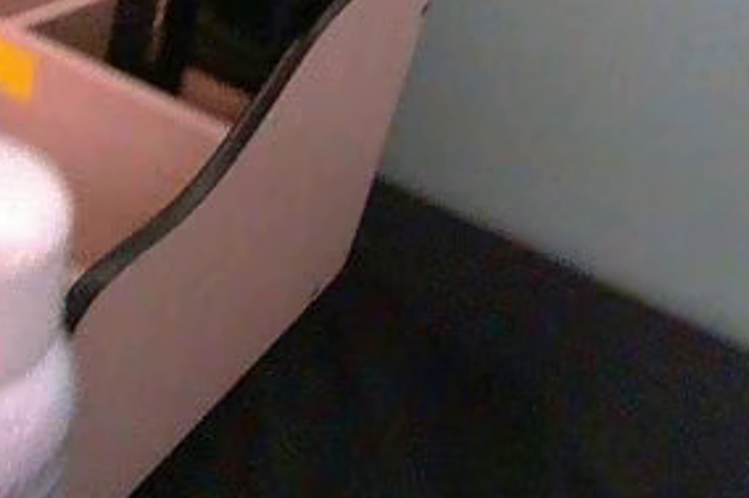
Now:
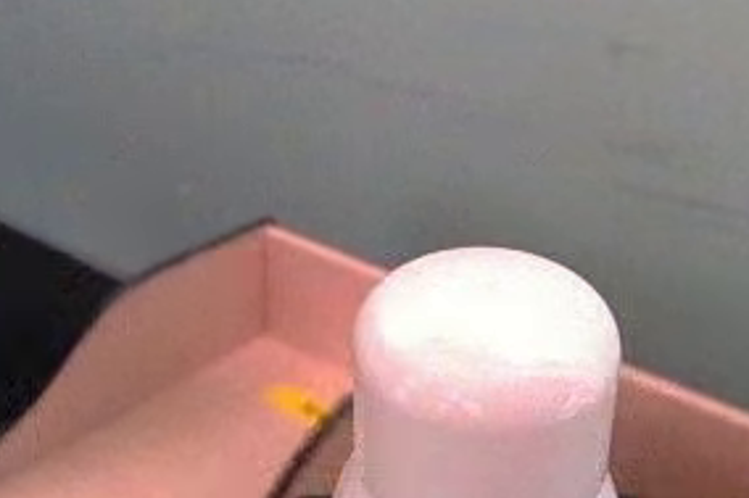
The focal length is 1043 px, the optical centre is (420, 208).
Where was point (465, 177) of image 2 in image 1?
out of view
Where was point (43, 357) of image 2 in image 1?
out of view
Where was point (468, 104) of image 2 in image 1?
out of view
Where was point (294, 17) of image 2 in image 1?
out of view
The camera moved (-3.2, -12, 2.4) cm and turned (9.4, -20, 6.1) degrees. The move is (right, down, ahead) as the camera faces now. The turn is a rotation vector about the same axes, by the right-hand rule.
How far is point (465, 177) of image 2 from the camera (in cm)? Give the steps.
In image 1: out of view, so can't triangulate
Estimated depth ≈ 49.6 cm
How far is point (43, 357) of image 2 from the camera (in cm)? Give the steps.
In image 1: out of view, so can't triangulate
Estimated depth ≈ 60.3 cm
